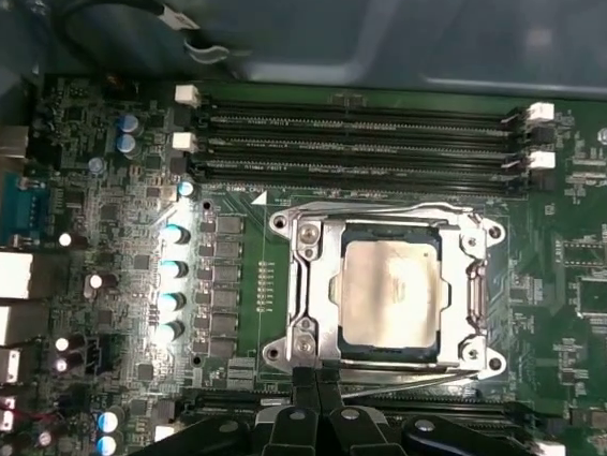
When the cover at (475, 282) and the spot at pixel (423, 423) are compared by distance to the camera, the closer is the spot at pixel (423, 423).
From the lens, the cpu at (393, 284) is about 177 mm away.
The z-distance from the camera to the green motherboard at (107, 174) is 183 mm.
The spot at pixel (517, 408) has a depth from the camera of 179 mm.
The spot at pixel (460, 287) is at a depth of 180 mm.
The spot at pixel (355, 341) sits 174 mm from the camera.
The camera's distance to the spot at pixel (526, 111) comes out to 179 mm.
